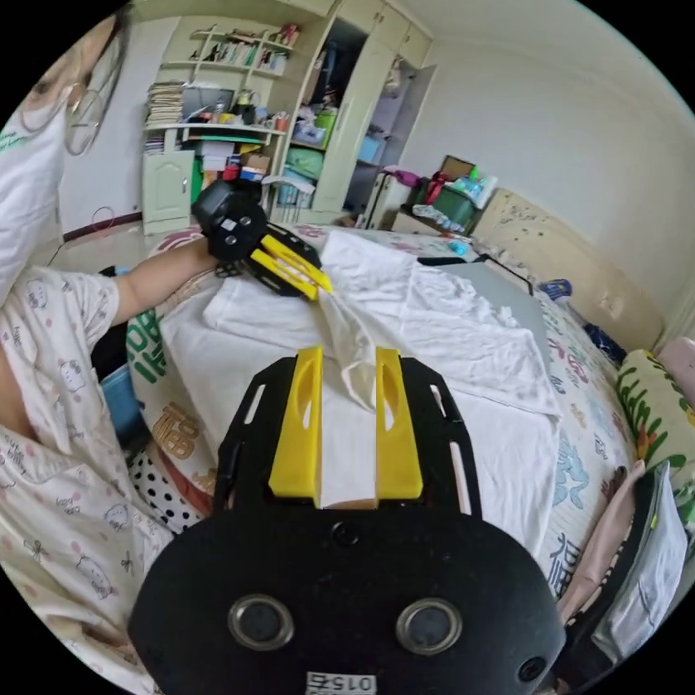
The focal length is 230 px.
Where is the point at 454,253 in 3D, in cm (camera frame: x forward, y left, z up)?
(137.1, -69.6, 61.6)

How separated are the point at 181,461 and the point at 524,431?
65.2cm

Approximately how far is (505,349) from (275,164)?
275.0cm

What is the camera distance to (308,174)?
7.633 ft

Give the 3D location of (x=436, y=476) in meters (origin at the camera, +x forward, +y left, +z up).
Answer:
(0.060, -0.027, -0.038)

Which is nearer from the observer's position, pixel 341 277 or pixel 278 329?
pixel 278 329

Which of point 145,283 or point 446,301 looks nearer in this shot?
point 145,283

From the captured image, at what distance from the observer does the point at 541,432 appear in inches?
12.43

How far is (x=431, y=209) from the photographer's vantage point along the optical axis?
81.63 inches

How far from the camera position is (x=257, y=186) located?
202.9 cm

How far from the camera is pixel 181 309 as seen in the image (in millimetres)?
306

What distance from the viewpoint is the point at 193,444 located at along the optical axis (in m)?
0.41

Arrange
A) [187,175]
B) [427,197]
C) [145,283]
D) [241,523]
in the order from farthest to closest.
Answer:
[427,197], [187,175], [145,283], [241,523]

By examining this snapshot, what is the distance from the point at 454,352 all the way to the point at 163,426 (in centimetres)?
61.0

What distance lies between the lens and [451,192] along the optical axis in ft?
6.47

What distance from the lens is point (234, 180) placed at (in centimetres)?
206.4

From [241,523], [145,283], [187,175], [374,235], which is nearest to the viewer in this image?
[241,523]

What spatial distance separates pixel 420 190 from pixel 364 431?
9.288ft

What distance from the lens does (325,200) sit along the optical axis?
269.3cm

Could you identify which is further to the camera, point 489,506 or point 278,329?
point 278,329

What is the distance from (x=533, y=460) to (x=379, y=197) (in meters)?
2.92

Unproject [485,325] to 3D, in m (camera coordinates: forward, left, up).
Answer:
(0.541, -0.357, 0.058)

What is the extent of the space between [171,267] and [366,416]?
41.4 cm
